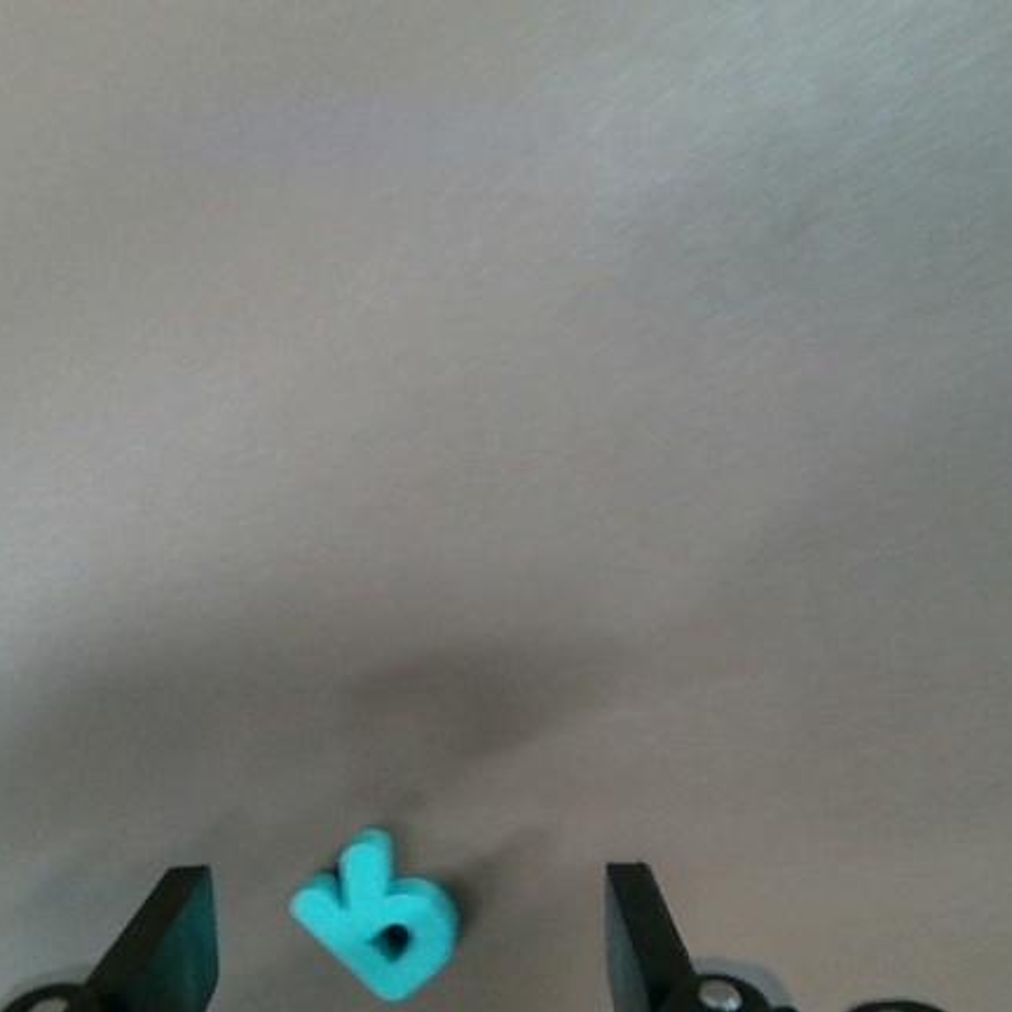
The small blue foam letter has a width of 1.3 inches.
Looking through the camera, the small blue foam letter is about 8.0 inches away.
